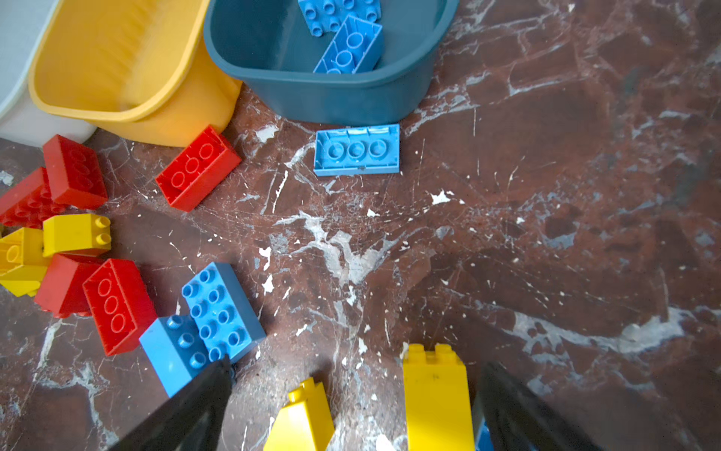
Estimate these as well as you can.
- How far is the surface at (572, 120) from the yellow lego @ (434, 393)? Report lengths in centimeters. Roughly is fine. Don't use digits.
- nineteen centimetres
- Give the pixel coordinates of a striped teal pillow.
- can't see any striped teal pillow
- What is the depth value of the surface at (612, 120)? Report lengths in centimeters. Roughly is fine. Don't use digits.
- seventeen centimetres
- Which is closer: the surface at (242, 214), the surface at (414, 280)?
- the surface at (414, 280)
